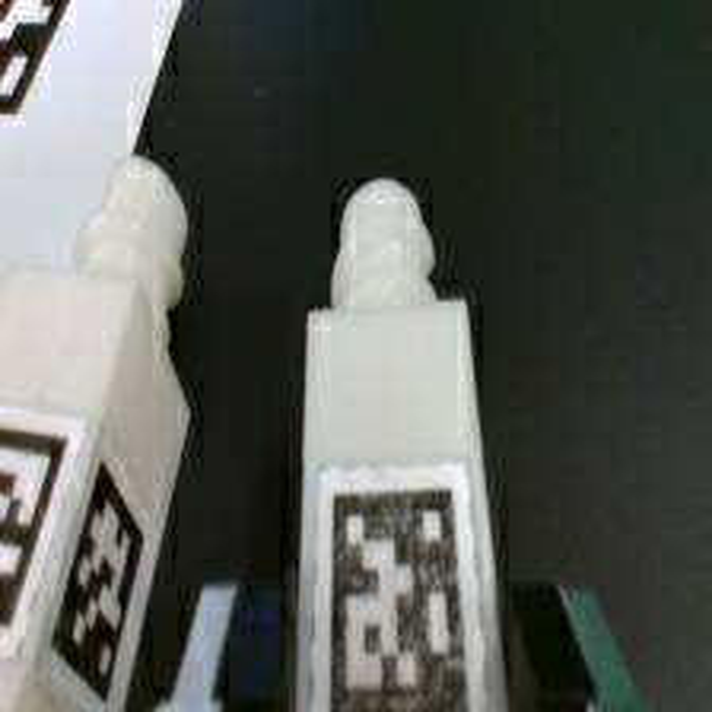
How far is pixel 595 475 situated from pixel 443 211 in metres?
0.057

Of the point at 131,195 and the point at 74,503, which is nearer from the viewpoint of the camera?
the point at 74,503

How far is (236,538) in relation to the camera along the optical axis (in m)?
0.113

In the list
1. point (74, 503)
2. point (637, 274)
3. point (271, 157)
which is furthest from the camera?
point (271, 157)

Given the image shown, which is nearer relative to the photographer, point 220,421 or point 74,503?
point 74,503

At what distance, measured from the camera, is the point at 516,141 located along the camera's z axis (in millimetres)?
152

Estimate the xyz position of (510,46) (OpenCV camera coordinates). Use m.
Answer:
(0.050, -0.057, 0.168)

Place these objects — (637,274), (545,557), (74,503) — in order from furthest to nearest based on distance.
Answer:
(637,274)
(545,557)
(74,503)

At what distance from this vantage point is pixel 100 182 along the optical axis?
0.155 meters

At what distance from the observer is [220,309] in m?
0.135

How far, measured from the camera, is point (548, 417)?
119 millimetres

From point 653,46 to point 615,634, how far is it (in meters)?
0.116

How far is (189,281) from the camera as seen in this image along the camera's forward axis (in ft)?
0.458

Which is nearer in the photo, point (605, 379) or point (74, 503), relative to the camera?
point (74, 503)

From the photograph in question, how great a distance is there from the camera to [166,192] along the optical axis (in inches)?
4.83

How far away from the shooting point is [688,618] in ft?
0.333

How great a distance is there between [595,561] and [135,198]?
0.372 ft

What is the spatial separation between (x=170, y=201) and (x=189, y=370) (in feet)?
0.080

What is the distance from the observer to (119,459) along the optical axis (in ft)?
0.317

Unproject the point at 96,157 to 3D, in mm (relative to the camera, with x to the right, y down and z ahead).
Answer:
(-83, -34, 159)

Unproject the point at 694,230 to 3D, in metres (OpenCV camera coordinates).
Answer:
(0.090, -0.018, 0.136)

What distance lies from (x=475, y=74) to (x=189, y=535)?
11.7cm
